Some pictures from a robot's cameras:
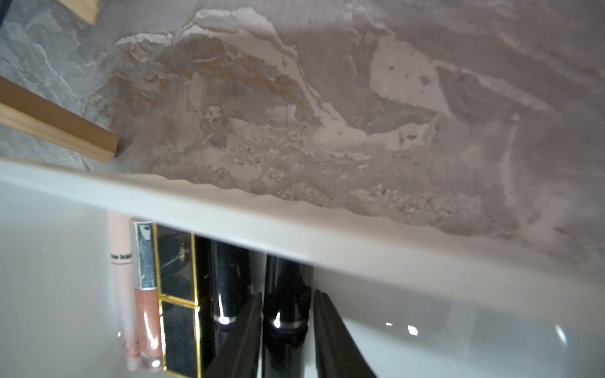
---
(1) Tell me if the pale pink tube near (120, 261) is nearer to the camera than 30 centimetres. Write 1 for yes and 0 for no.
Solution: 1
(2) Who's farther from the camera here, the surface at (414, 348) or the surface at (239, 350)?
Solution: The surface at (414, 348).
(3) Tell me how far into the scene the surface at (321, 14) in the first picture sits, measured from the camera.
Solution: Approximately 9 centimetres.
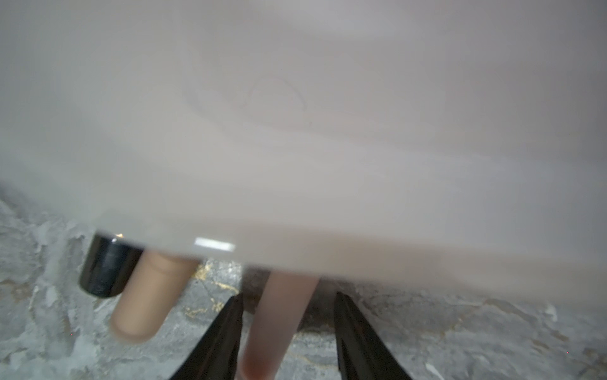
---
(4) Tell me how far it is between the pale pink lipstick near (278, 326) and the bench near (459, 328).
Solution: Approximately 8 centimetres.
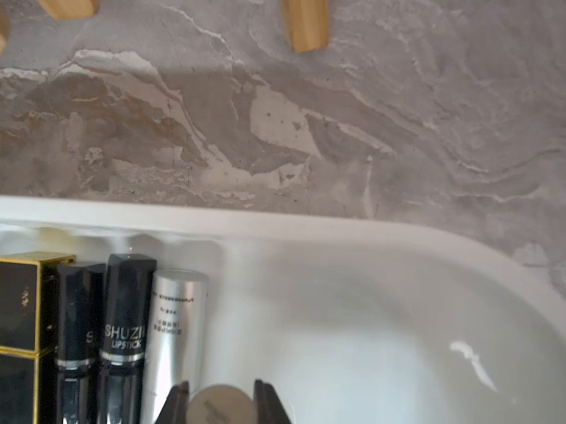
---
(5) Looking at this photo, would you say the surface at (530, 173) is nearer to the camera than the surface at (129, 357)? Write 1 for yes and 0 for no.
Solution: 0
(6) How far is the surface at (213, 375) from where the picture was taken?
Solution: Approximately 13 centimetres.
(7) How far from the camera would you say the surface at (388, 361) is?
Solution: Approximately 13 centimetres.
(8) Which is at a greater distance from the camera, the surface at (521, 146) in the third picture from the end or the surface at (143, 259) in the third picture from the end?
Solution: The surface at (143, 259) in the third picture from the end.
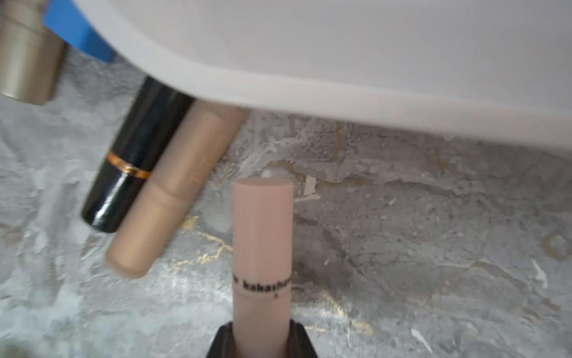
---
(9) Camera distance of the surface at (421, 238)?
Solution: Approximately 12 centimetres.
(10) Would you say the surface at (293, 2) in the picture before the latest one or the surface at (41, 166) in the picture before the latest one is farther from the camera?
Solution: The surface at (41, 166) in the picture before the latest one.
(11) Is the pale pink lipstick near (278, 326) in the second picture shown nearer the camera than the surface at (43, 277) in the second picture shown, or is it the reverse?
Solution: The pale pink lipstick near (278, 326) in the second picture shown.
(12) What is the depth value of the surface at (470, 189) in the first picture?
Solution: Approximately 8 centimetres.
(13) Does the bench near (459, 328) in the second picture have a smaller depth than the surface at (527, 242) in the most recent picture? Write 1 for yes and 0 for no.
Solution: 1
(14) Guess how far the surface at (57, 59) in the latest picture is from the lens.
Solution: Approximately 11 centimetres.
